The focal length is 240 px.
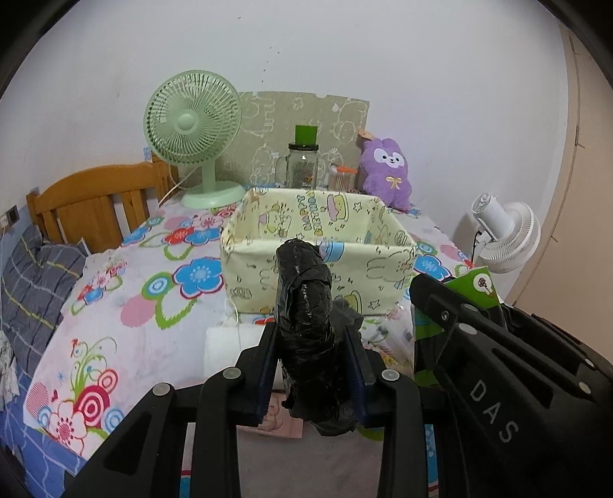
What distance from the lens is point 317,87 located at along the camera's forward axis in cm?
54.8

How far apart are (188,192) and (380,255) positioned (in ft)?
1.761

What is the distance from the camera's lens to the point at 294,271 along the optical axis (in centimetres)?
10.8

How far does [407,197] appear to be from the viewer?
0.585 m

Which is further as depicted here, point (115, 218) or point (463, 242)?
point (463, 242)

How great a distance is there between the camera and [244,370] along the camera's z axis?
7.6 cm

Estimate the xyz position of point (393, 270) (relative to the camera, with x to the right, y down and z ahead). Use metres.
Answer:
(0.088, 0.021, 0.228)

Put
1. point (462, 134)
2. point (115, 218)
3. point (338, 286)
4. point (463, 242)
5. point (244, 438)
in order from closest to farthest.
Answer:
point (244, 438)
point (338, 286)
point (462, 134)
point (115, 218)
point (463, 242)

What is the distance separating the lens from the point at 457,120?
1.932 ft

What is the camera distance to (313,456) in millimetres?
131

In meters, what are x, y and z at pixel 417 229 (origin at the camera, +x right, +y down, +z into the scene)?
(0.255, -0.049, 0.501)

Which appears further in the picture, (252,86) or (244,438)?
(252,86)

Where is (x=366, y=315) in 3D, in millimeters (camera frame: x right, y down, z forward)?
(72, 79, 270)

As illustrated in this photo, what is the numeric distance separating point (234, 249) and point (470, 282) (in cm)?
18.0

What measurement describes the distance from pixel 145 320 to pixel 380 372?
27.7 centimetres

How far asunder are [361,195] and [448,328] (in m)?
0.282

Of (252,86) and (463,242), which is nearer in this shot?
(252,86)

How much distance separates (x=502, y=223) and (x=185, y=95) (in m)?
0.932

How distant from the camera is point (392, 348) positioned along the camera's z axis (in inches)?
8.95

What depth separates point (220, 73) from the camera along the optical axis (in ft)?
1.629

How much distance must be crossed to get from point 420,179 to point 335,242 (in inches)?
25.46

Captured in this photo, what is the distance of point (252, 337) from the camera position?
0.200 m

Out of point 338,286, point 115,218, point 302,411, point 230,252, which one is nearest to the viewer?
point 302,411
